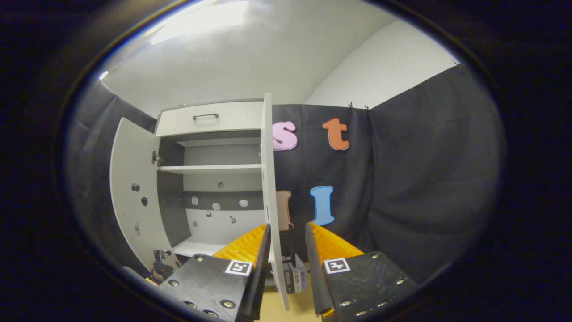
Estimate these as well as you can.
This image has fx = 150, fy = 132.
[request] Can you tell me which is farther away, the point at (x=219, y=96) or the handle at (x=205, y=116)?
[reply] point at (x=219, y=96)
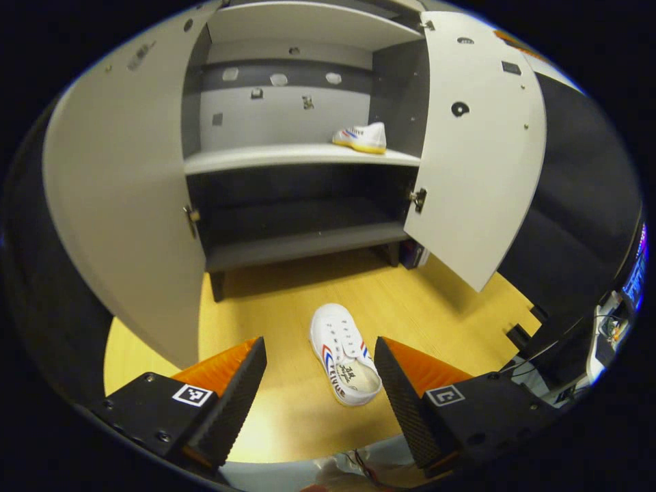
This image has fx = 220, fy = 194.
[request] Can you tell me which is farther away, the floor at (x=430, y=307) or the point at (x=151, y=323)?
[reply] floor at (x=430, y=307)
